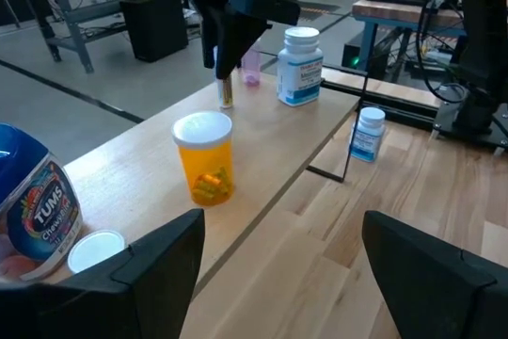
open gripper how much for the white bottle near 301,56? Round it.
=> Around 5 centimeters across.
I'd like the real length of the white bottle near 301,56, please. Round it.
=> 9 centimeters or so.
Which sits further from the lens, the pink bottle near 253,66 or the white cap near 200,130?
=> The pink bottle is farther.
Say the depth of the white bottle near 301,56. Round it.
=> About 34 centimeters.
